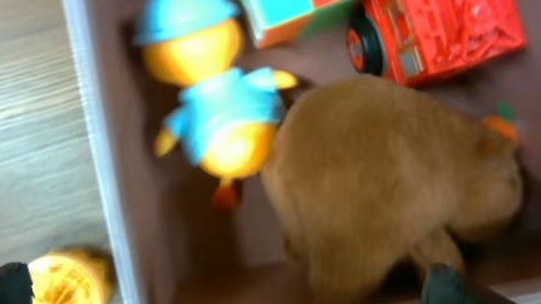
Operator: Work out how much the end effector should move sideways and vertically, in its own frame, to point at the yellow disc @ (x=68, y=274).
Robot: left: 8.7 cm / down: 9.0 cm
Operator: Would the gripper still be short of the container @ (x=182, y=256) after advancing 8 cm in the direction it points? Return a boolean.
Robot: true
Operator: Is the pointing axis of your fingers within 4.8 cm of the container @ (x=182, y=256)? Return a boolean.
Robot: false
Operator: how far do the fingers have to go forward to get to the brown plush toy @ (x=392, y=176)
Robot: 7.3 cm
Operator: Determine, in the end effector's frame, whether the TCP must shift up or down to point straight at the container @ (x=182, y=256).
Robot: down
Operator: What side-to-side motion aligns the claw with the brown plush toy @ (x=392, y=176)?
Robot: right: 6.8 cm
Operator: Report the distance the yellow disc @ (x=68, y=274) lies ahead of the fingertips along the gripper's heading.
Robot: 9.4 cm
